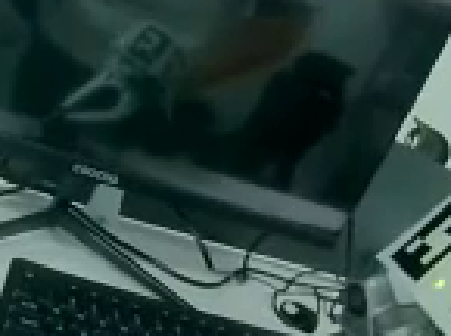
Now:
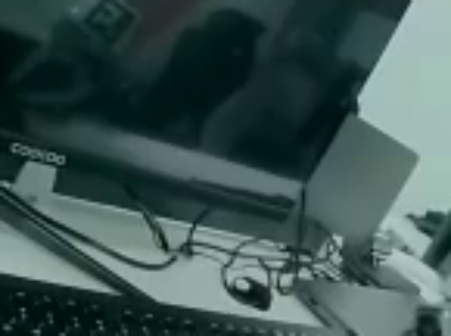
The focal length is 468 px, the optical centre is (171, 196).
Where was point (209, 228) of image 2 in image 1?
[265, 256]
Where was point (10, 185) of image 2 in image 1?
[82, 205]
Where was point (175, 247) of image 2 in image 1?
[229, 270]
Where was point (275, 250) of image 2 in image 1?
[332, 282]
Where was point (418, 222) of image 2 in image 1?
out of view
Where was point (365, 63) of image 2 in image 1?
[404, 98]
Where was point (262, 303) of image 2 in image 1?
[308, 326]
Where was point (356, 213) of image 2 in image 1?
hidden
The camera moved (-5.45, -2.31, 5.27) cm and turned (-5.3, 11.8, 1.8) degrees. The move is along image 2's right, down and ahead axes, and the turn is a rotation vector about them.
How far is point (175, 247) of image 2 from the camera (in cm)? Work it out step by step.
Same point in image 1: (229, 270)
Lens distortion: small
Without the rotation = (229, 270) rotated by (5.3, -11.8, -1.8) degrees = (134, 225)
Shift in x = 134 - 175 = -41 px
Pixels from centre = 134 - 171 = -37 px
Depth = (focal length * move right - pixels from centre * move ahead) / shift = (468 * (-5.45) - (-37) * 5.27) / (-41) = (-2550.6 - (-194.99)) / (-41) = -2355.61 / (-41) = 57.5 cm
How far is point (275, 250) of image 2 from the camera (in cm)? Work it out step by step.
Same point in image 1: (332, 282)
Lens distortion: too large to triangulate
Estimated depth ≈ 72.9 cm
